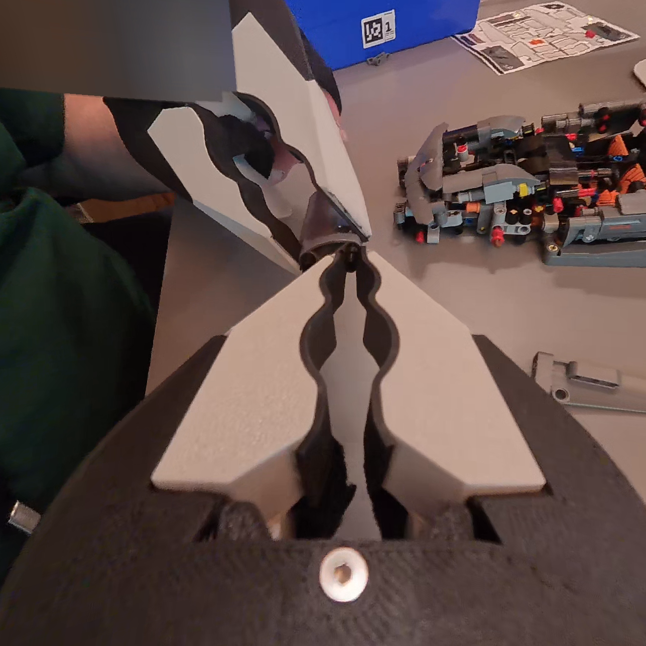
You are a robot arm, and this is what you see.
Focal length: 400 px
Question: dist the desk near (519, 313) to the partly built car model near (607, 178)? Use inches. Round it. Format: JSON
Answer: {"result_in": 4}

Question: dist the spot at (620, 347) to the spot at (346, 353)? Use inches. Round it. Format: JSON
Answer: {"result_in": 6}

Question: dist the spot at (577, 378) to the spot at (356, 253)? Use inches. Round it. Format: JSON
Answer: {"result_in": 5}

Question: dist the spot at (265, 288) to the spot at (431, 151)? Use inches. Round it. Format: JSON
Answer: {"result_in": 6}

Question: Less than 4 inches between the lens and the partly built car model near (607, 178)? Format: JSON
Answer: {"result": false}

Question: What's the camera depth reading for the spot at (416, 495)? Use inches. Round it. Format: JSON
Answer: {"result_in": 3}

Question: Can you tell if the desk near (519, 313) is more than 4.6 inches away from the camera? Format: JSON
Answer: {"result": true}

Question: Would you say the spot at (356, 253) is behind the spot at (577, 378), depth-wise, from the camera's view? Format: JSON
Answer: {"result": false}

